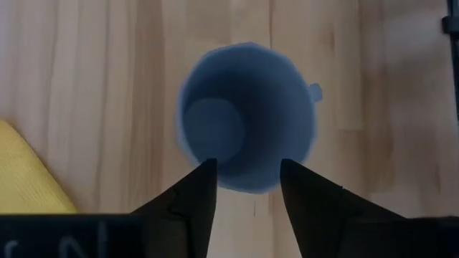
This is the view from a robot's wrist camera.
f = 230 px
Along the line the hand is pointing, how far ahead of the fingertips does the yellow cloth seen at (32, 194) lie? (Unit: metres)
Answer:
0.040
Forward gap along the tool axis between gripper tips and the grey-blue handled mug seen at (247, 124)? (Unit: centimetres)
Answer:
12.0
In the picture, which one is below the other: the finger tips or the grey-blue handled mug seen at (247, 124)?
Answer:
the finger tips
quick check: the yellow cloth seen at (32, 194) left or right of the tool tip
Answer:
left
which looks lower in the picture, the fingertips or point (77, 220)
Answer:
point (77, 220)
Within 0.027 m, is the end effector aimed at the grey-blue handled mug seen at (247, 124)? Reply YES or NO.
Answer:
YES
